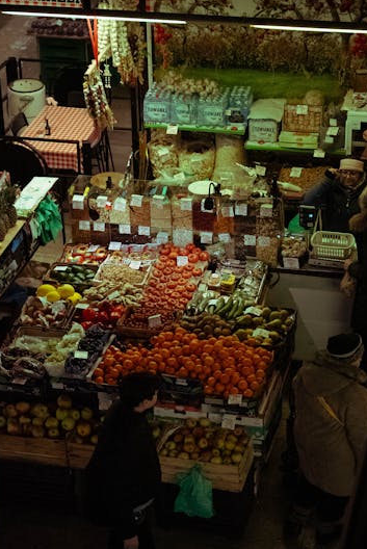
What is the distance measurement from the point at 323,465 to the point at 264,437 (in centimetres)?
84

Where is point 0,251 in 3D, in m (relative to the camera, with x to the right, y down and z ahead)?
(-1.46, -0.19, 8.44)

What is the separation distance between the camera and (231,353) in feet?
23.3

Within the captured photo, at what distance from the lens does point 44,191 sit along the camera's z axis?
9422 millimetres

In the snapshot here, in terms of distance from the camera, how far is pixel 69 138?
11.1 metres

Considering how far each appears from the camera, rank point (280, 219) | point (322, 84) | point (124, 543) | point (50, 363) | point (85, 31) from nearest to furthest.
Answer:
point (124, 543) < point (50, 363) < point (280, 219) < point (322, 84) < point (85, 31)

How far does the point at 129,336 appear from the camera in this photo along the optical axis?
7.52m

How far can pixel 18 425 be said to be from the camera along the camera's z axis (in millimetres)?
6987

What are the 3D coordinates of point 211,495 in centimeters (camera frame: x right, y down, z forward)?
(18, 139, 665)

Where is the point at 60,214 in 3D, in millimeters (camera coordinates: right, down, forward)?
(-1144, -558, 9883)

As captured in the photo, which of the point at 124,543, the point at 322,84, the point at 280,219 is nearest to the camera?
the point at 124,543

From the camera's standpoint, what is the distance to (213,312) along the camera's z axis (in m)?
7.80

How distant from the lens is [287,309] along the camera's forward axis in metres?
8.07

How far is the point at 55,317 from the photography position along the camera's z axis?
7.91 m

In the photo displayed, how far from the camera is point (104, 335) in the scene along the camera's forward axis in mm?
7410

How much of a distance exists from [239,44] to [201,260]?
256cm

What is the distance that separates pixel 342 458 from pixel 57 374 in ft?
6.56

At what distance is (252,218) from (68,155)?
3108 mm

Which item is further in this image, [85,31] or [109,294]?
[85,31]

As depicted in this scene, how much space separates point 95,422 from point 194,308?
128 cm

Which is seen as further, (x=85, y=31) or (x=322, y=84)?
(x=85, y=31)

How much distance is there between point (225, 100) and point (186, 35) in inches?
29.4

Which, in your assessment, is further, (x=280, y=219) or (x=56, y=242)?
(x=56, y=242)
